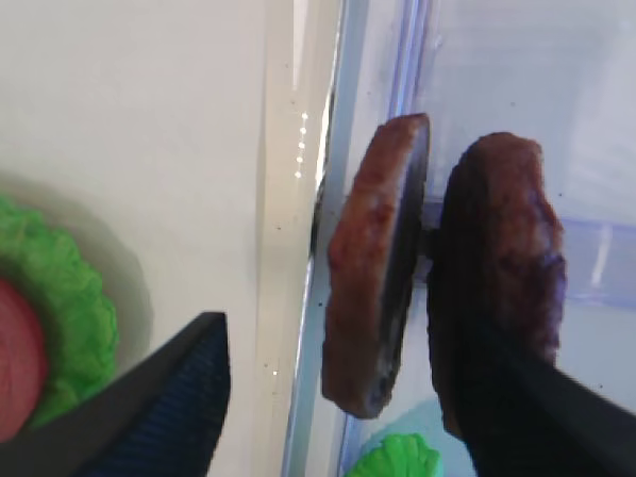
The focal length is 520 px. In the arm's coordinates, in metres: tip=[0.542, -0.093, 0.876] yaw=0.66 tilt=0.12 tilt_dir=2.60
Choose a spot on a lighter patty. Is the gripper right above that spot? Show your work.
Lighter patty: pixel (368, 299)
Going straight down, the gripper lands at: (341, 345)
Gap right in the image ≈ 0.006 m
Gap up in the image ≈ 0.013 m
Image right, in the arm's axes = (cos(yaw), sin(yaw)) = (cos(0.66), sin(0.66)) = (0.790, 0.613)
Image up, in the arm's axes = (-sin(yaw), cos(yaw)) = (-0.613, 0.790)
Move = gap right × image right + gap up × image up = 0.006 × (0.790, 0.613) + 0.013 × (-0.613, 0.790) = (-0.003, 0.014) m
New position = tip + move = (0.542, -0.093) + (-0.003, 0.014) = (0.539, -0.079) m
Length of the move = √((-0.003)² + 0.014²) = 0.014 m
Lined up (within 0.02 m)? 0.014 < 0.02, so yes
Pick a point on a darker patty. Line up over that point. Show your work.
Darker patty: pixel (500, 265)
Going straight down, the gripper lands at: (341, 345)
Gap right in the image ≈ 0.036 m
Gap up in the image ≈ 0.020 m
Image right, in the arm's axes = (cos(yaw), sin(yaw)) = (cos(0.66), sin(0.66)) = (0.790, 0.613)
Image up, in the arm's axes = (-sin(yaw), cos(yaw)) = (-0.613, 0.790)
Move = gap right × image right + gap up × image up = 0.036 × (0.790, 0.613) + 0.020 × (-0.613, 0.790) = (0.016, 0.038) m
New position = tip + move = (0.542, -0.093) + (0.016, 0.038) = (0.558, -0.055) m
Length of the move = √(0.016² + 0.038²) = 0.041 m
Lined up before the move (within 0.02 m)? 0.041 ≥ 0.02, so no
